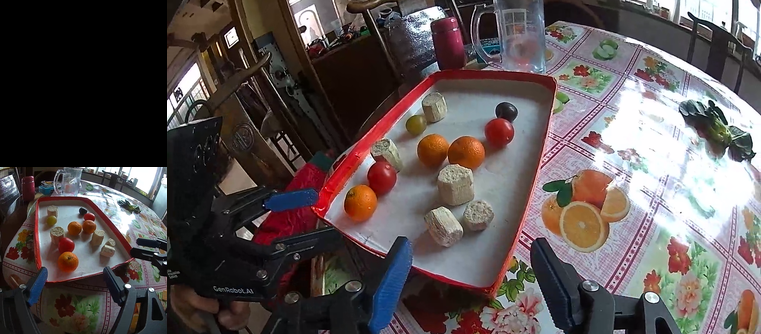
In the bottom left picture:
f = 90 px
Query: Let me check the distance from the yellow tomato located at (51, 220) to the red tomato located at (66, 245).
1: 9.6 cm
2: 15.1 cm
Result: 1
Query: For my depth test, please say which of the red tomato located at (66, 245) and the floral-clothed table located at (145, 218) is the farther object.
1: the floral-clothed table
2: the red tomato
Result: 1
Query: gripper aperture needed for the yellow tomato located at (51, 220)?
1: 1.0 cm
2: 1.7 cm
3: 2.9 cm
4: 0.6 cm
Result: 3
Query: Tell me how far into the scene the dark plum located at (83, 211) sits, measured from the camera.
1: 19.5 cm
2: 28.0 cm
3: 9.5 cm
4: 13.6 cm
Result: 2
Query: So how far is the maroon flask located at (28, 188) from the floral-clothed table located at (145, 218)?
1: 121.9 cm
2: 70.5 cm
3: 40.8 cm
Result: 2
